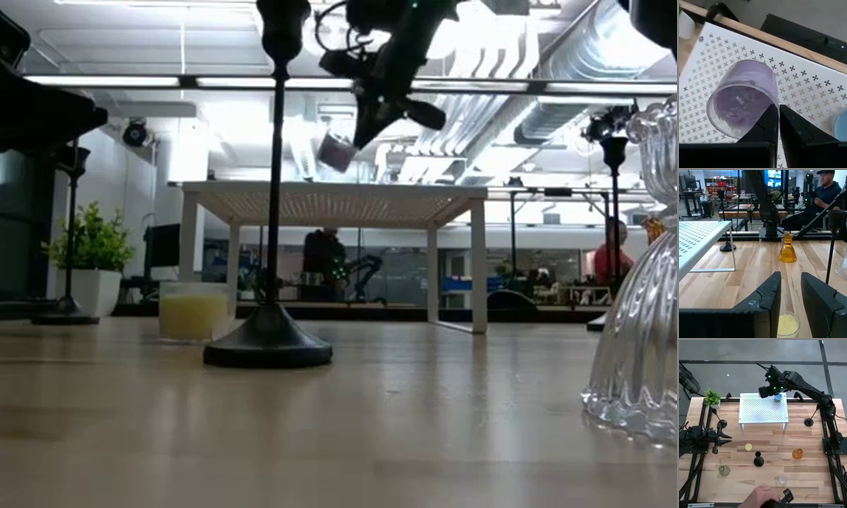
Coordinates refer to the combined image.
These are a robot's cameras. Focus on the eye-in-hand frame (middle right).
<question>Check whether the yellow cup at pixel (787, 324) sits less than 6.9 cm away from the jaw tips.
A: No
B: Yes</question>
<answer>A</answer>
